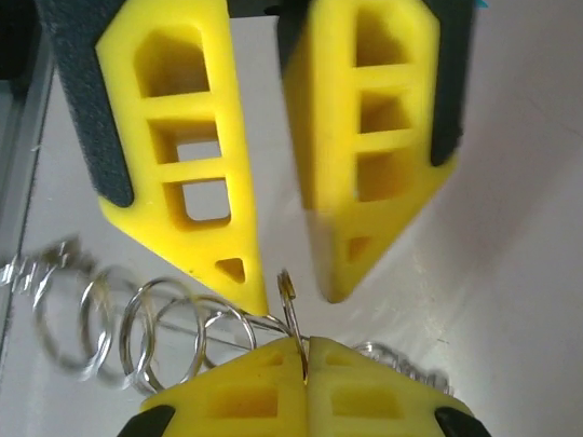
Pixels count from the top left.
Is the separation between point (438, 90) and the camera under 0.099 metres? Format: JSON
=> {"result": true}
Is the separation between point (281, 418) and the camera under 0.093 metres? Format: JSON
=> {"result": true}
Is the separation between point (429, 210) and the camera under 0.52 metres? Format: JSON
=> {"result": true}
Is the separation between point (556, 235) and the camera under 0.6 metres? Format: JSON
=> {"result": true}
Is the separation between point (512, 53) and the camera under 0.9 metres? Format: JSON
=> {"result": true}
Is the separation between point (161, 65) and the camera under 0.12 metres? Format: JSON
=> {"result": true}
